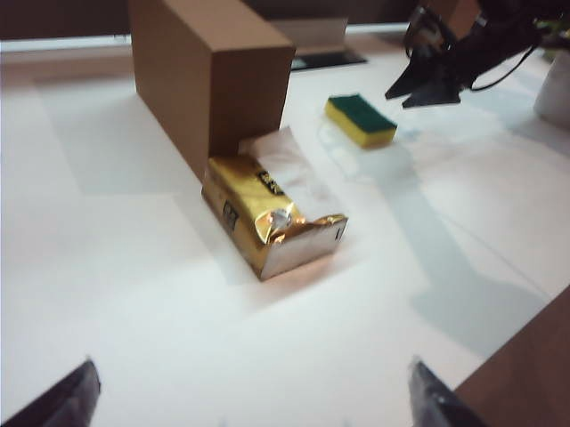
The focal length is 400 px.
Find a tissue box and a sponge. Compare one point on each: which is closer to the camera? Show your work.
Tissue box: at (276, 239), depth: about 37.3 cm
Sponge: at (357, 117), depth: about 63.4 cm
Comparison: 37.3 < 63.4
Closer to the camera: tissue box
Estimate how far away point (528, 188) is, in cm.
64.6
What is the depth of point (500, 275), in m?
0.484
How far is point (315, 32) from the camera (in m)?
0.857
